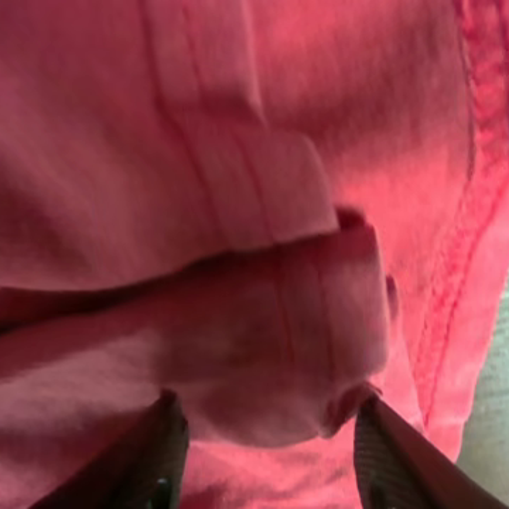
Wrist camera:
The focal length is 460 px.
1. Is the red fabric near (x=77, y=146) less than 3 cm away from the gripper tips or not?
No
